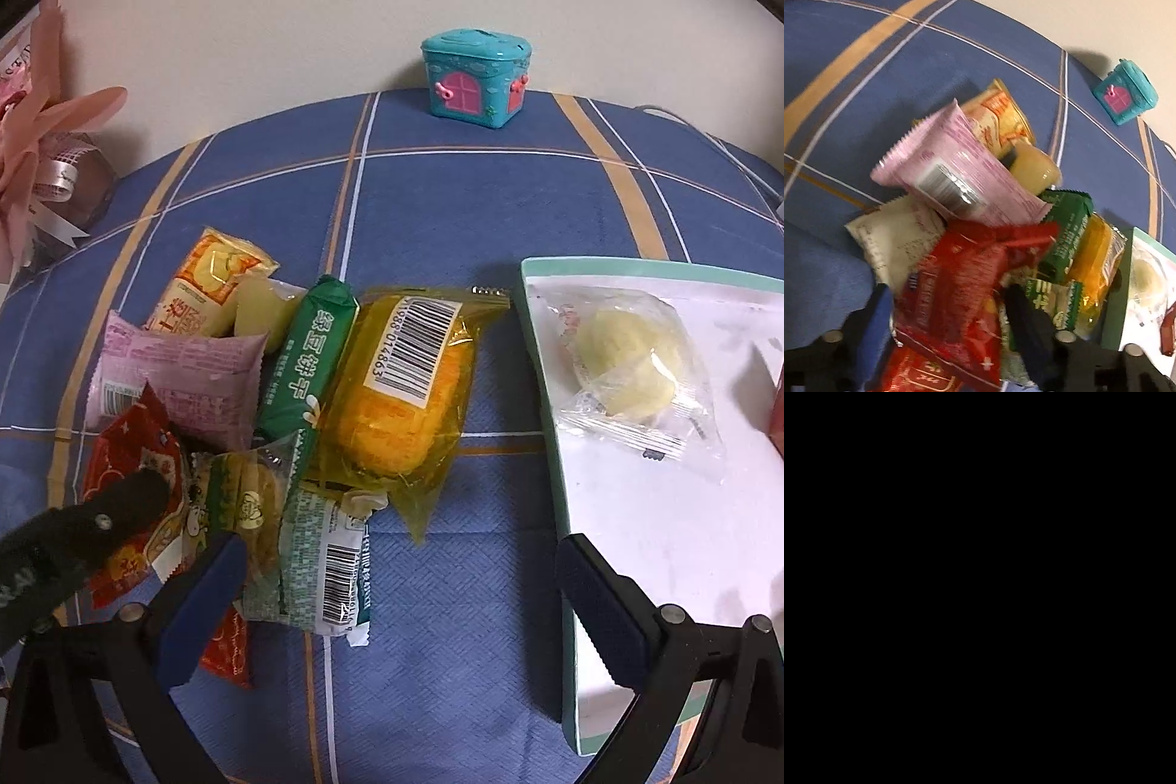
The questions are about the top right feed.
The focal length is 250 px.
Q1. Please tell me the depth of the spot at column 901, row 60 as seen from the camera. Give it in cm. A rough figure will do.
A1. 21 cm.

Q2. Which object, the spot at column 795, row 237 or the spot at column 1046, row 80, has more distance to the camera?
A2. The spot at column 1046, row 80.

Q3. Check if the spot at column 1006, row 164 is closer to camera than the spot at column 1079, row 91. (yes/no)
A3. Yes.

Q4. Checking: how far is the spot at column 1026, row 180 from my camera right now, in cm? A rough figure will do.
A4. 19 cm.

